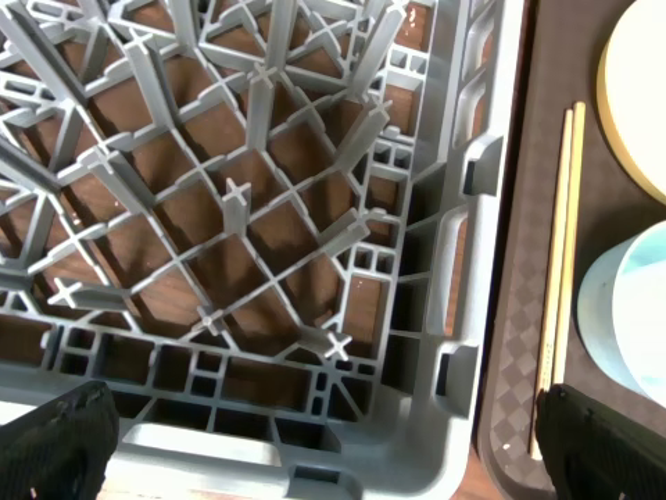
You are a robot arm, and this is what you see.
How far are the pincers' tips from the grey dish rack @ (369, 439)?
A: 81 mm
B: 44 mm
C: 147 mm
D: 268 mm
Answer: C
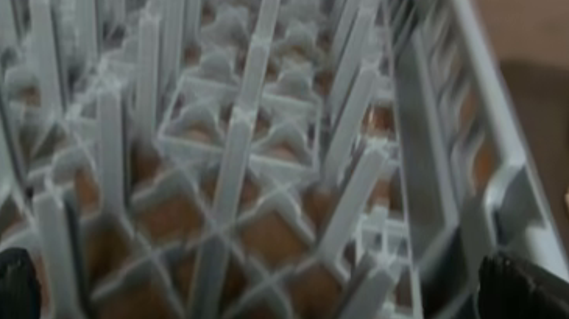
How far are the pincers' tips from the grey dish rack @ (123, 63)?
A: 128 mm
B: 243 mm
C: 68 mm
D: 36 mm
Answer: B
